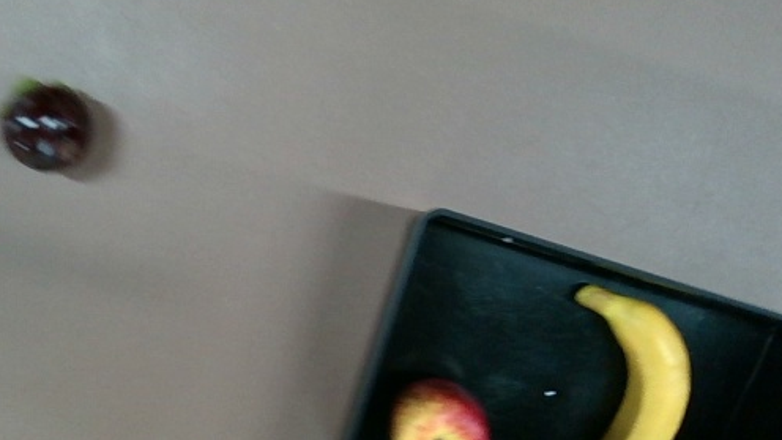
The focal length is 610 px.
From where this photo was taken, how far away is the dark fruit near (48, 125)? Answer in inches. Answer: Its depth is about 16.0 inches.
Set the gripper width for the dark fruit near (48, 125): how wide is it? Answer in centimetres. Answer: About 5.8 centimetres, judging by the image.
